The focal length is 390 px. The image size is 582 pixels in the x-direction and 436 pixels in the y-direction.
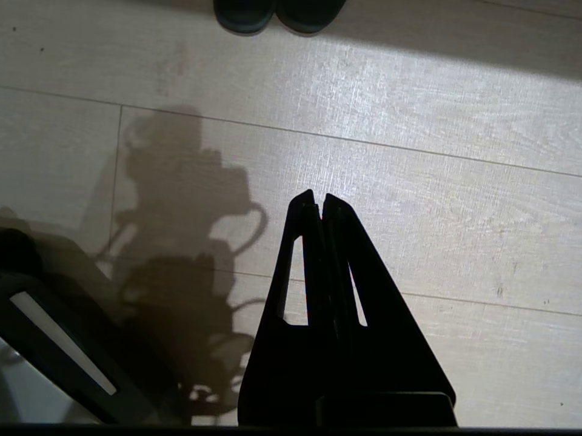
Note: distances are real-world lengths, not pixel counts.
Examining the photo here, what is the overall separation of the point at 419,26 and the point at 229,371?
52.0 cm

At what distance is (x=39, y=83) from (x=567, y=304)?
76.7 cm

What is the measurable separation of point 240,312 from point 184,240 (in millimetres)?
123

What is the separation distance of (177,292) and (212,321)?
6.1cm

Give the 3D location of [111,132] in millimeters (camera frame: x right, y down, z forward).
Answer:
(-225, -107, 485)

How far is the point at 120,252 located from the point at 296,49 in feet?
1.125

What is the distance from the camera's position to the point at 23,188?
489 millimetres

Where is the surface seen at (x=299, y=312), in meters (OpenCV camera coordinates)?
(0.012, 0.129, 0.536)

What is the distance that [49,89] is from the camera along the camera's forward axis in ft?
1.553

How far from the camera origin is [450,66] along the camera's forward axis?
0.494m

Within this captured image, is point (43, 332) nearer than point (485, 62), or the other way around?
point (43, 332)

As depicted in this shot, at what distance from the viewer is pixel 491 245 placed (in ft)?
1.754

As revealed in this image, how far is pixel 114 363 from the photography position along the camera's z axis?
0.353m

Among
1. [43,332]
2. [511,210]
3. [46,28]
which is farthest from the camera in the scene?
[511,210]

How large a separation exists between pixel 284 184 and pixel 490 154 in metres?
0.277

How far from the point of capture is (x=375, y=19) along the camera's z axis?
1.575 feet

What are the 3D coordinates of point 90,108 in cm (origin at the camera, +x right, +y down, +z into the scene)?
(-24.9, -13.6, 47.9)

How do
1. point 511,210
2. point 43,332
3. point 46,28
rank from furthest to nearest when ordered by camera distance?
point 511,210
point 46,28
point 43,332

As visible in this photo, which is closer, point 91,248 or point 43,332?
point 43,332

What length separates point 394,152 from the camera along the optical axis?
50.8 cm

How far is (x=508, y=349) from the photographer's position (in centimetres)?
56.2

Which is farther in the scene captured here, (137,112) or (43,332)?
(137,112)

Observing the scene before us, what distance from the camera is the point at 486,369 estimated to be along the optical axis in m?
0.564
